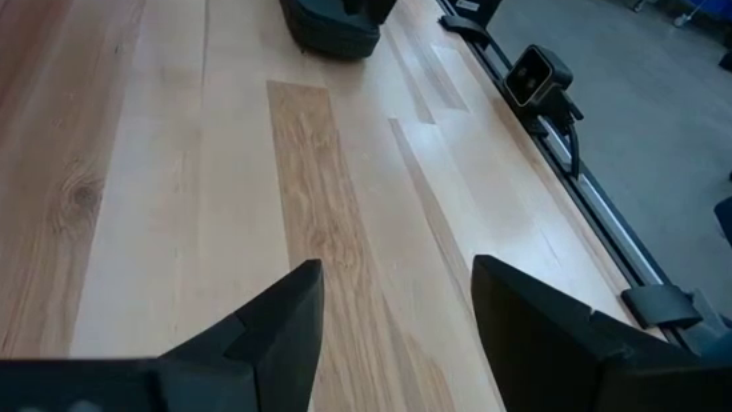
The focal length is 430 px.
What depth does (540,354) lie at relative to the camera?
7.5cm

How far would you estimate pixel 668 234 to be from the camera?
71.30 inches

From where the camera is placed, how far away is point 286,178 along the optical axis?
257 millimetres

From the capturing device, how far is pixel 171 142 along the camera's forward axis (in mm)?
245

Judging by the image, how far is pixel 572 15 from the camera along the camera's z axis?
3.583 metres

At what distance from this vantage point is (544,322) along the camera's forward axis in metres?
0.073

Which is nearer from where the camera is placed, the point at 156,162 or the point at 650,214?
the point at 156,162

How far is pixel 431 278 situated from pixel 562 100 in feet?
0.752

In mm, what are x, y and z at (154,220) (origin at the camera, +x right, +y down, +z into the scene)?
(-103, 7, 208)

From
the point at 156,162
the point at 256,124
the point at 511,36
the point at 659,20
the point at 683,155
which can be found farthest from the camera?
the point at 659,20

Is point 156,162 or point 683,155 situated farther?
point 683,155

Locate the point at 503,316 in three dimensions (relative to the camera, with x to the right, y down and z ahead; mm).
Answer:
(28, 23, 88)

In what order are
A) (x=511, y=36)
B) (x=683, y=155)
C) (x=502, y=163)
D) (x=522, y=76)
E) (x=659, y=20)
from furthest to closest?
(x=659, y=20) > (x=511, y=36) > (x=683, y=155) > (x=522, y=76) > (x=502, y=163)

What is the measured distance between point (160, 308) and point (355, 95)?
0.221 m

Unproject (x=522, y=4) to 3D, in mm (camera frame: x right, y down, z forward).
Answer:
(1194, -1544, 3282)

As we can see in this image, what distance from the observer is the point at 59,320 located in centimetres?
16.6

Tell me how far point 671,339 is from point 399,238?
190mm

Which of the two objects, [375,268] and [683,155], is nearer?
[375,268]

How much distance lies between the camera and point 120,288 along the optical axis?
18.2 centimetres

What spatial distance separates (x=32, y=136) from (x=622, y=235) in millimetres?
389

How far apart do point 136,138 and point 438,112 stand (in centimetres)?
23.2

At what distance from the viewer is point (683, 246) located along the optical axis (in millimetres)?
1785

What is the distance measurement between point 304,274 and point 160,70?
9.87 inches
